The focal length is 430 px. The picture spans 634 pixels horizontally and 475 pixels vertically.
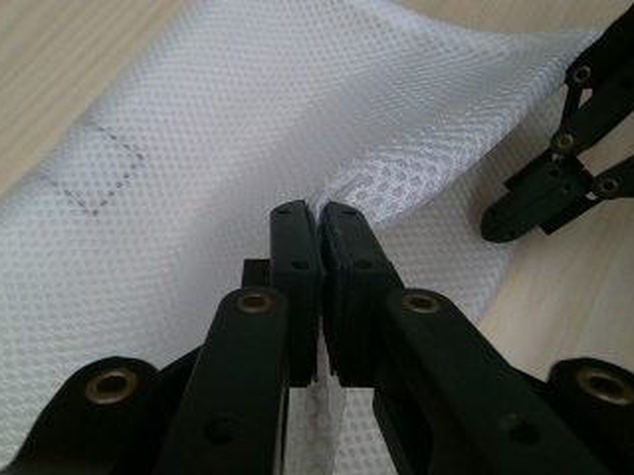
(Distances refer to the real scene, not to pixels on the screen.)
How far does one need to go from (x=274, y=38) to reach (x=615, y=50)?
0.14 m

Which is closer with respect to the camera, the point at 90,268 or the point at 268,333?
the point at 268,333

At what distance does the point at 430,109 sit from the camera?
20.5 cm

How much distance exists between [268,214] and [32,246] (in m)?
0.10

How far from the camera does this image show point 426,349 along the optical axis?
0.06 metres

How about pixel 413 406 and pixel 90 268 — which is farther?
pixel 90 268

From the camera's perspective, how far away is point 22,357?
6.06 inches

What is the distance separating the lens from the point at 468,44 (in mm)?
226

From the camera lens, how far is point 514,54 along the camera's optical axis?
0.712 feet

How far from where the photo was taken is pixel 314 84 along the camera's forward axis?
0.701ft

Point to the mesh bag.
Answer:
(211, 149)

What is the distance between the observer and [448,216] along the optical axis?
0.637ft

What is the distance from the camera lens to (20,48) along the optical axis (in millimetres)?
203

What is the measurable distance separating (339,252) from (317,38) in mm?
172

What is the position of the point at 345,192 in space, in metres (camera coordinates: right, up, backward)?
(0.007, 0.011, -0.111)

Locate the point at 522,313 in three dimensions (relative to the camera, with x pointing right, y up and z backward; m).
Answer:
(0.086, -0.032, -0.187)

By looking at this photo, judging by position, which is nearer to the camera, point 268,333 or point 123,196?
point 268,333

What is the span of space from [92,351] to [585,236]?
0.22 meters
